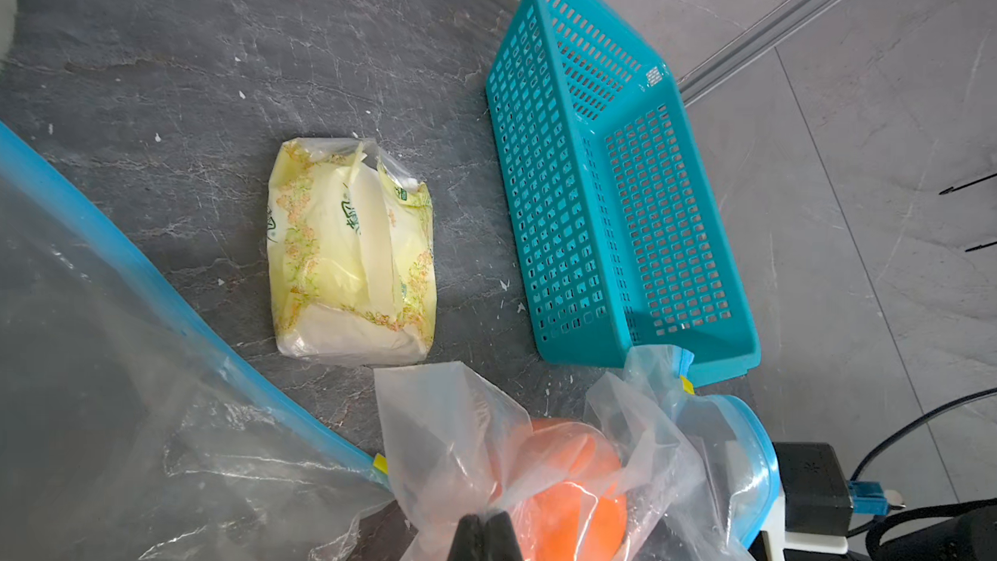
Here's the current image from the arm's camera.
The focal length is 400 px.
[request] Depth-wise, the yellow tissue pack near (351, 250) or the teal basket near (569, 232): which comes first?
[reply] The yellow tissue pack
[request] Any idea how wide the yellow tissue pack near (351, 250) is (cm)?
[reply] 9.4 cm
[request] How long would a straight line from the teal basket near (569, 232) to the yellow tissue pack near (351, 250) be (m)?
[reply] 0.166 m
